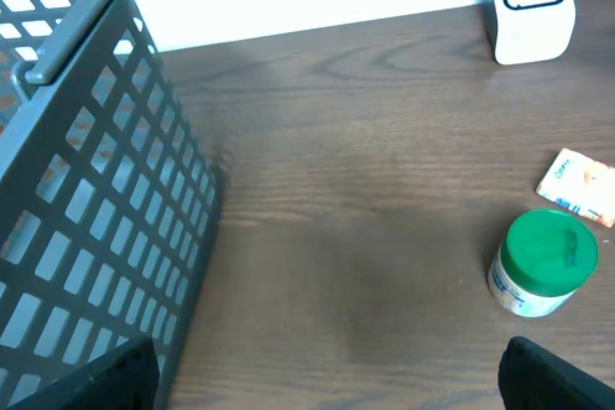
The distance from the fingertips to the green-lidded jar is 0.259 m.
